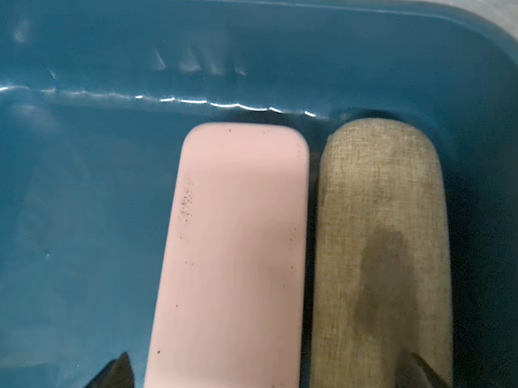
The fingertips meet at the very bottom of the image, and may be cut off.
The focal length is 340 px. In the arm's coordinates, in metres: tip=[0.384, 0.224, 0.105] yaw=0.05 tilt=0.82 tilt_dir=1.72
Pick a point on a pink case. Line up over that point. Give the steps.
Pink case: pixel (234, 276)
Spot straight below the gripper: (270, 357)
Error right in the image ≈ -0.017 m
Error up in the image ≈ 0.032 m
Image right, in the arm's axes = (cos(yaw), sin(yaw)) = (cos(0.05), sin(0.05)) = (0.999, 0.050)
Image up, in the arm's axes = (-sin(yaw), cos(yaw)) = (-0.050, 0.999)
Move = error right · image right + error up · image up = -0.017 · (0.999, 0.050) + 0.032 · (-0.050, 0.999) = (-0.019, 0.031) m
Target = tip + move = (0.384, 0.224) + (-0.019, 0.031) = (0.365, 0.255) m
Length of the move = √((-0.019)² + 0.031²) = 0.036 m
Lined up before the move (within 0.02 m)? 0.036 ≥ 0.02, so no
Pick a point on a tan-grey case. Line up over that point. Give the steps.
Tan-grey case: pixel (379, 250)
Spot straight below the gripper: (270, 357)
Error right in the image ≈ 0.050 m
Error up in the image ≈ 0.043 m
Image right, in the arm's axes = (cos(yaw), sin(yaw)) = (cos(0.05), sin(0.05)) = (0.999, 0.050)
Image up, in the arm's axes = (-sin(yaw), cos(yaw)) = (-0.050, 0.999)
Move = error right · image right + error up · image up = 0.050 · (0.999, 0.050) + 0.043 · (-0.050, 0.999) = (0.048, 0.045) m
Target = tip + move = (0.384, 0.224) + (0.048, 0.045) = (0.432, 0.269) m
Length of the move = √(0.048² + 0.045²) = 0.066 m
Lined up before the move (within 0.02 m)? 0.066 ≥ 0.02, so no
